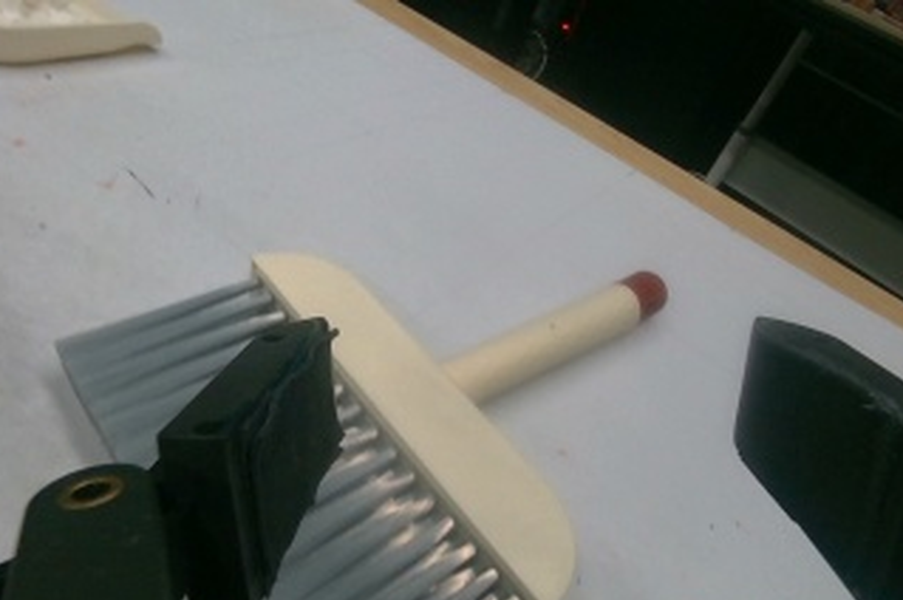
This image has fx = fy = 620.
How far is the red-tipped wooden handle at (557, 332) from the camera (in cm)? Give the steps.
Actual size ≈ 2.1 cm
Endpoints: (549, 314), (571, 360)
Size in the image = √((571 − 549)² + (360 − 314)²) = 51 px
Depth = focal length × actual size ÷ size in the image = 620 × 2.1 ÷ 51 = 25.5 cm
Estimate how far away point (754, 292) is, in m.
0.369
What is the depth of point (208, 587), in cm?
6.9
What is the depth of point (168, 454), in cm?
6.6
